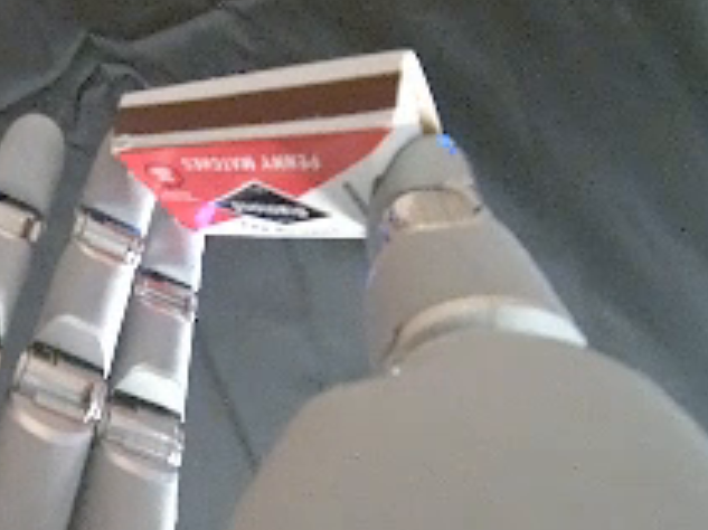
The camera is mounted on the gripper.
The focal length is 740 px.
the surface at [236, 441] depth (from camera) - 63 centimeters.
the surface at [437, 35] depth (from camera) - 79 centimeters.
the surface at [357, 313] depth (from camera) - 71 centimeters.
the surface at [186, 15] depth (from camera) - 62 centimeters.
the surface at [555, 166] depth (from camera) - 87 centimeters.
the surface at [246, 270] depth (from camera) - 64 centimeters.
